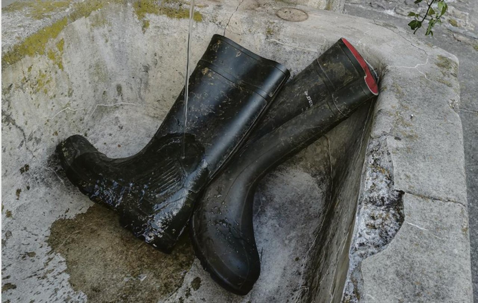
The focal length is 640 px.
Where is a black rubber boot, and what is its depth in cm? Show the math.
Position in the image: (270, 151)
Edge pixels: (203, 265), (351, 46)
Span in the image = sqrt((351 - 203)^2 + (265 - 46)^2) = 264 px
True span ≈ 43.0 cm
Depth = focal length * true span / span in the image = 640 * 43.0 / 264 = 104.2 cm
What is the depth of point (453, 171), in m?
0.89
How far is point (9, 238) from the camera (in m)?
1.01
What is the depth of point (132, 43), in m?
1.21
